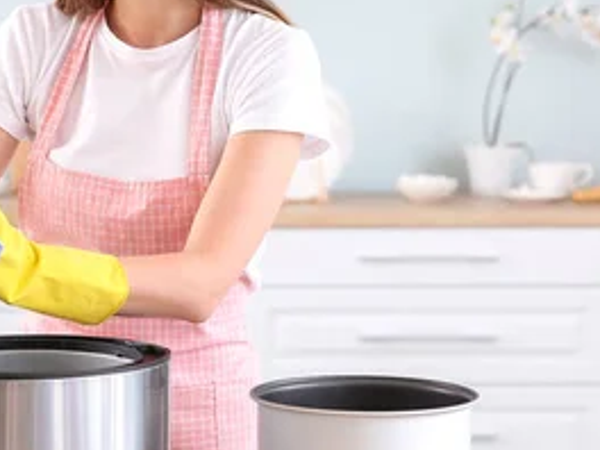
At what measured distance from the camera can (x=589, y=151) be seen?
187 inches

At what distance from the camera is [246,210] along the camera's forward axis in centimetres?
198

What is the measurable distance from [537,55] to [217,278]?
289 centimetres

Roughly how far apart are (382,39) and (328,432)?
3.13 metres

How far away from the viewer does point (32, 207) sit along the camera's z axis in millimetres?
2186

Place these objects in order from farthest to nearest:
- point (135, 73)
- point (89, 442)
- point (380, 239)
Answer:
point (380, 239) → point (135, 73) → point (89, 442)

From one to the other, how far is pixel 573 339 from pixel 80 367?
8.66ft

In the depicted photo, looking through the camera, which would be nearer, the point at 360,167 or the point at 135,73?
the point at 135,73

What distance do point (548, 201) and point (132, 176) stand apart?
2.44m

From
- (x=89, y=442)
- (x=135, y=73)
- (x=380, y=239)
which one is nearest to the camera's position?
(x=89, y=442)

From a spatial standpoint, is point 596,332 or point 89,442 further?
point 596,332

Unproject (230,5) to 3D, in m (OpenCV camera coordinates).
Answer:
(-0.07, -0.24, 2.13)

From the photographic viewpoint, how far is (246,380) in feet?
7.09

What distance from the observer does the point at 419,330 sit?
4225mm

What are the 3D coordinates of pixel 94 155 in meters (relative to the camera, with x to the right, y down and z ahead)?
(-0.22, -0.08, 2.15)

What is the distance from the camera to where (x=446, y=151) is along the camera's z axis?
4739 mm

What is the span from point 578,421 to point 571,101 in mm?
855

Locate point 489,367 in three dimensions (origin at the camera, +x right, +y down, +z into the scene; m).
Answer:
(0.40, 0.30, 4.25)

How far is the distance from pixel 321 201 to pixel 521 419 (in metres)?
0.64

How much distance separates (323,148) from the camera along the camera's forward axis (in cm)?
211

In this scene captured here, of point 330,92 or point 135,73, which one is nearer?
point 135,73

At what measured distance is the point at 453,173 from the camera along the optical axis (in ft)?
15.6

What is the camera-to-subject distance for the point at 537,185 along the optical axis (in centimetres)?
448
